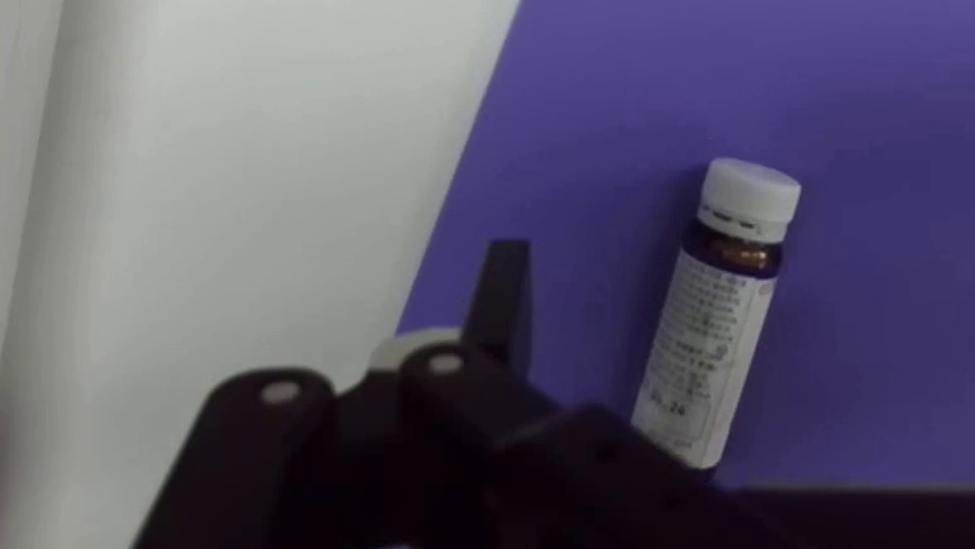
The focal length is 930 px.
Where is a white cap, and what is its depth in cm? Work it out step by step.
Pixel: (749, 194)
Edge pixels: (703, 189), (793, 212)
Size in pixels = √((793 - 703)² + (212 - 189)²) = 93 px
Physical size ≈ 2.1 cm
Depth = focal length × physical size / size in pixels = 930 × 2.1 / 93 = 21.0 cm
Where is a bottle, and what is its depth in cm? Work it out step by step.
Pixel: (721, 292)
Edge pixels: (666, 299), (761, 326)
Size in pixels = √((761 - 666)² + (326 - 299)²) = 99 px
Physical size ≈ 2.3 cm
Depth = focal length × physical size / size in pixels = 930 × 2.3 / 99 = 21.6 cm
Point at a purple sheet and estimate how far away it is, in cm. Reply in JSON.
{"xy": [788, 17], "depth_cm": 22.0}
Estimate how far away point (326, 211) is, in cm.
23.7
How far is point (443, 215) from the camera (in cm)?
23.5
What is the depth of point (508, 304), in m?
0.132
